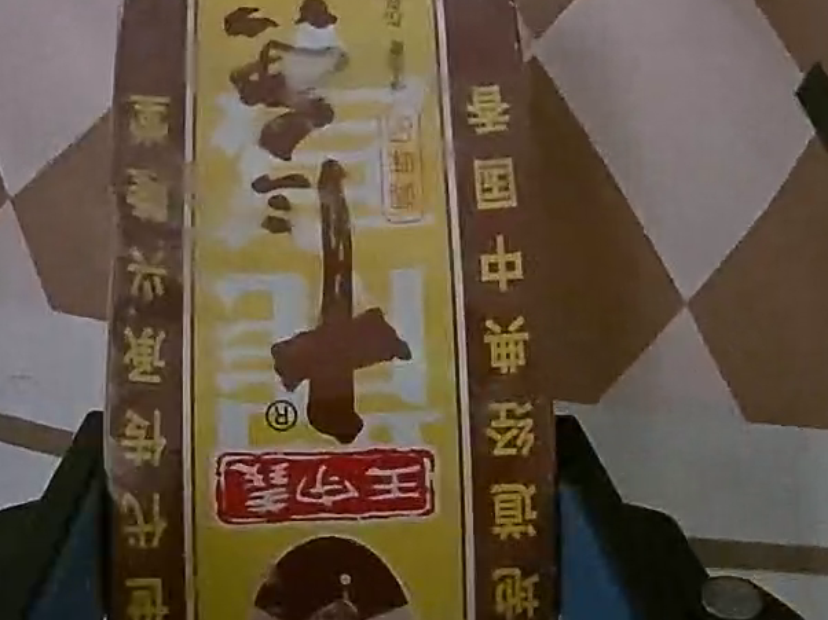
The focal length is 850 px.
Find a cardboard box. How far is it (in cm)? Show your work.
Location: (332, 457)
Edges: (107, 463), (554, 456)
Size in pixels = √((554 − 107)² + (463 − 456)²) = 447 px
Actual size ≈ 5.5 cm
Distance from the camera = focal length × actual size ÷ size in pixels = 850 × 5.5 ÷ 447 = 10.5 cm
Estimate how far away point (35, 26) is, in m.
0.156
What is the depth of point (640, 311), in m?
0.132
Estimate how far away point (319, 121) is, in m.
0.112
